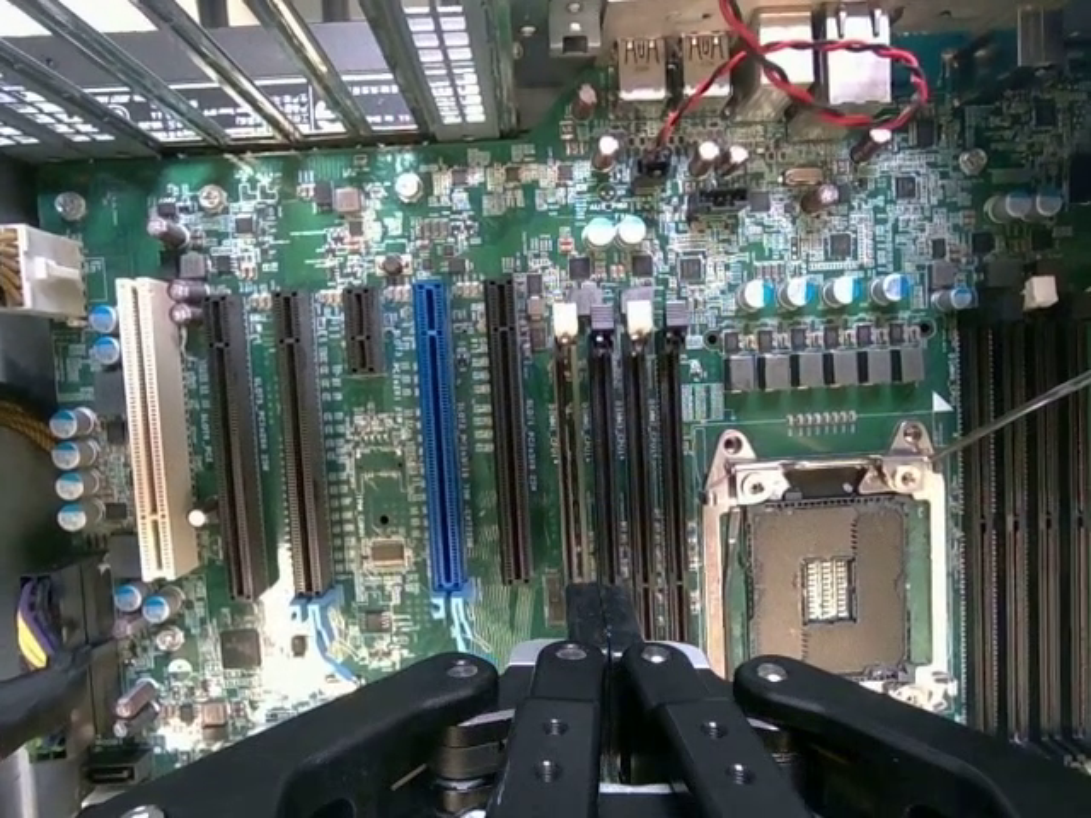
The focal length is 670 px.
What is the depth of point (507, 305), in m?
0.20
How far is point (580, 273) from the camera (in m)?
0.20
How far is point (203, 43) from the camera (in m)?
0.14
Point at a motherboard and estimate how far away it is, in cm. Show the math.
Location: (406, 391)
Edge pixels: (87, 431), (965, 377)
Size in the image = sqrt((965 - 87)**2 + (431 - 377)**2) = 880 px
True size ~ 27.0 cm
Depth = focal length * true size / size in the image = 670 * 27.0 / 880 = 20.6 cm
